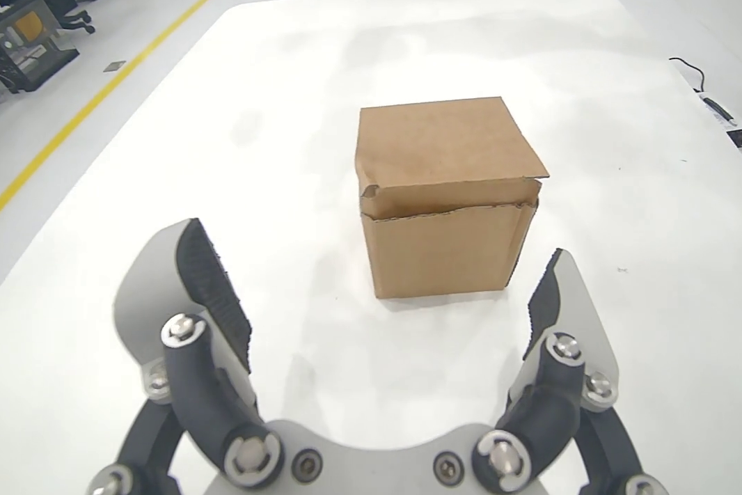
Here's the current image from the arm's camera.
Question: Any idea how wide the brown carton at pixel (448, 177) is?
Answer: ~7.7 centimetres.

Question: Quick question, how long is the brown carton at pixel (448, 177)?
Answer: ~10.9 centimetres.

